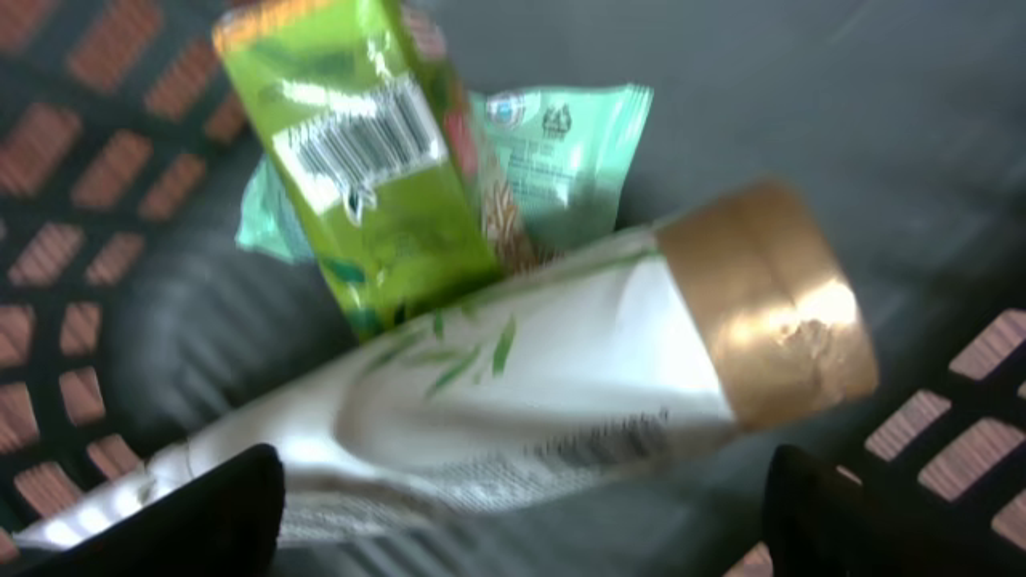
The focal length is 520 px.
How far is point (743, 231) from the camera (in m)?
0.09
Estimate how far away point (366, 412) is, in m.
0.11
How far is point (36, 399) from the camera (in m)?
0.17
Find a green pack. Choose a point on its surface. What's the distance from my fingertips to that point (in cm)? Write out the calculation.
Where the fingertips would meet: pixel (509, 473), depth: about 9.5 cm
Green pack: pixel (358, 109), depth: about 11.7 cm
Ahead = object depth - fingertip depth = 11.7 - 9.5 = 2.2 cm
Right of the fingertips: about -3.4 cm
Down from the fingertips: about -7.4 cm
Total distance = sqrt(ahead^2 + right^2 + down^2) = sqrt(2.2^2 + (-3.4)^2 + (-7.4)^2) = 8.4 cm
